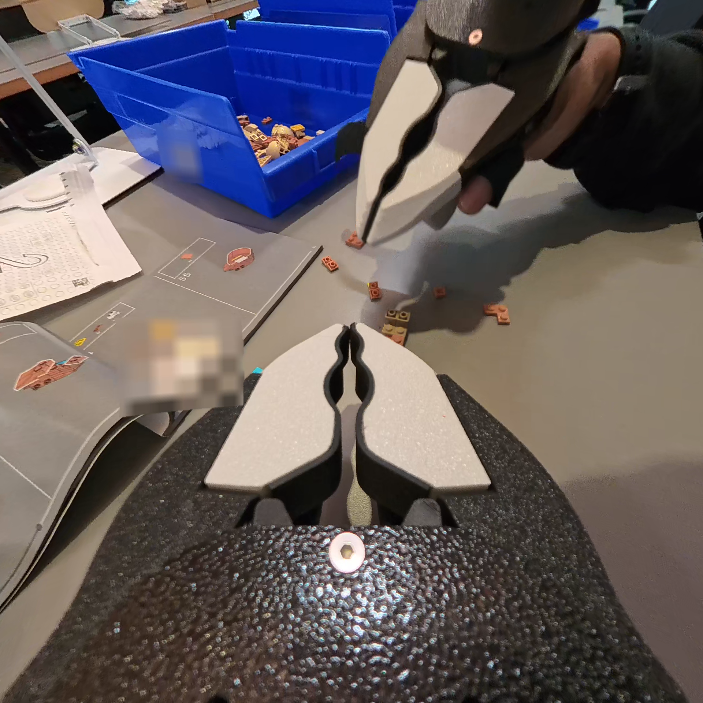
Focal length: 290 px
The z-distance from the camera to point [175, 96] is 9.8 in.
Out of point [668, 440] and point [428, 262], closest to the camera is point [668, 440].
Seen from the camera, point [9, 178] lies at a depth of 61.1 in.
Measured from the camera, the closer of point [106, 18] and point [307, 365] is point [307, 365].
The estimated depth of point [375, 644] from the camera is 1.6 in.
